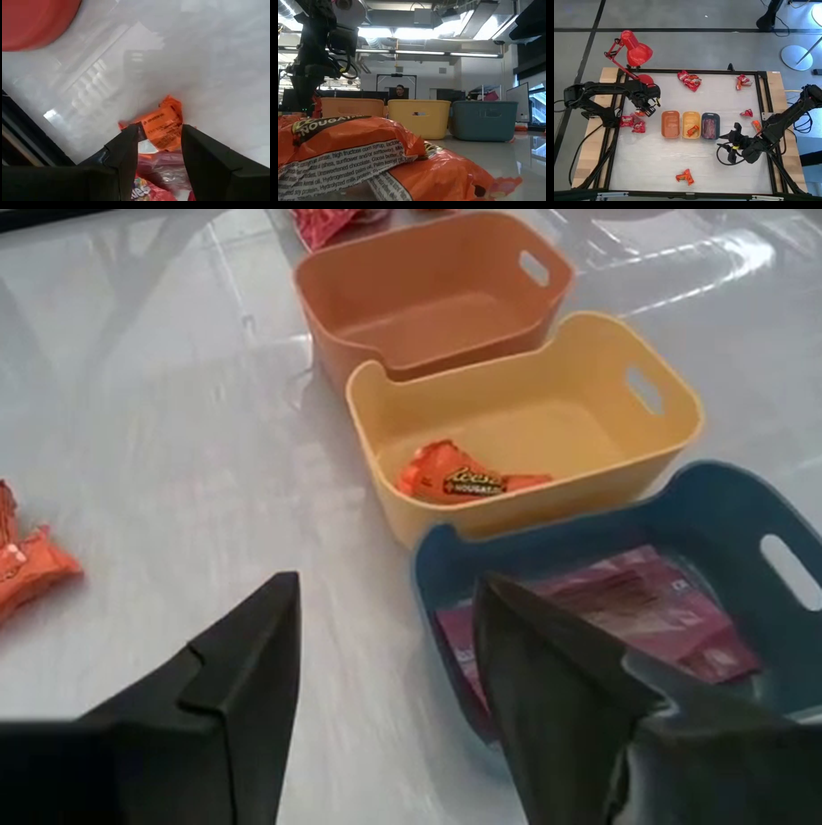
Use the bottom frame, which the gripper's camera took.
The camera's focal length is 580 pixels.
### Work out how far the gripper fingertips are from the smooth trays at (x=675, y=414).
0.232 m

